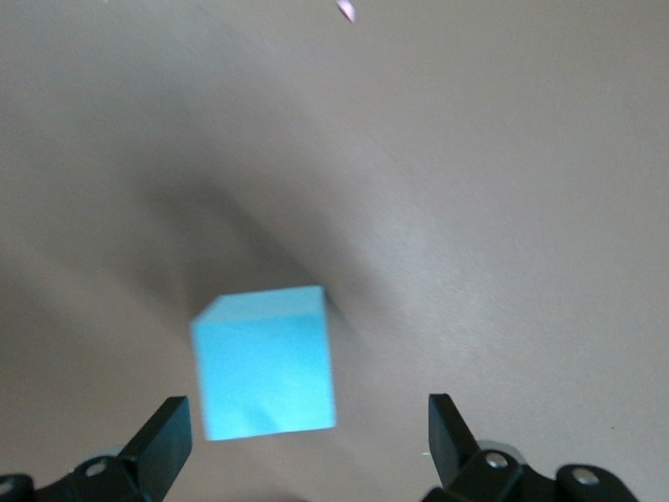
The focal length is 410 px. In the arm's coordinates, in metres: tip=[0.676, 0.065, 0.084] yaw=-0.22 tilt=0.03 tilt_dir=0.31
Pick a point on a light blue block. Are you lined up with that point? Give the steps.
Light blue block: at (261, 347)
Going straight down, the gripper lands at: (311, 374)
Gap right in the picture: about -0.022 m
Gap up in the picture: about 0.013 m
Picture right, in the arm's axes = (cos(yaw), sin(yaw)) = (cos(-0.22), sin(-0.22)) = (0.976, -0.218)
Picture up, in the arm's axes = (-sin(yaw), cos(yaw)) = (0.218, 0.976)
Move = gap right * picture right + gap up * picture up = -0.022 * (0.976, -0.218) + 0.013 * (0.218, 0.976) = (-0.019, 0.017) m
Goal = tip + move = (0.676, 0.065) + (-0.019, 0.017) = (0.657, 0.082) m
Length of the move = sqrt((-0.019)^2 + 0.017^2) = 0.025 m
Lined up (within 0.02 m)? 0.025 >= 0.02, so no
